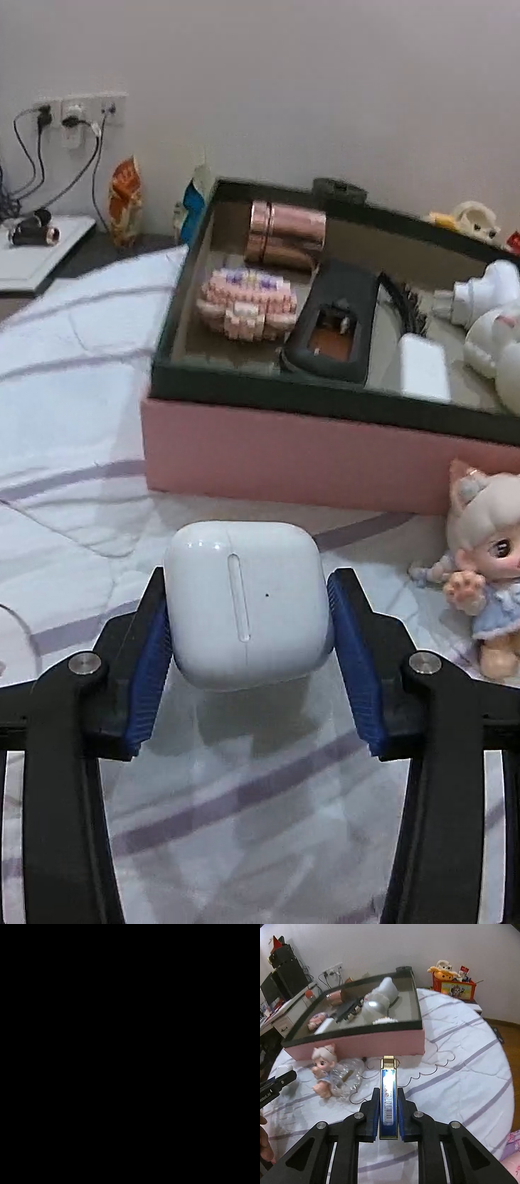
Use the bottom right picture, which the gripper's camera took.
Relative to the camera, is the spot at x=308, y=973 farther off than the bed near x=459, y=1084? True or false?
true
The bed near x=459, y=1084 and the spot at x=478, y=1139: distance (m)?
approximately 0.076 m
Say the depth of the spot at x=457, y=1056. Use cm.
approximately 16.0 cm
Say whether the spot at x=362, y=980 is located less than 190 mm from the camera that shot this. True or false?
false
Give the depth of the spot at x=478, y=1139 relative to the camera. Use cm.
approximately 8.6 cm
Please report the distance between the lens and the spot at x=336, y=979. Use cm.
approximately 96.7 cm
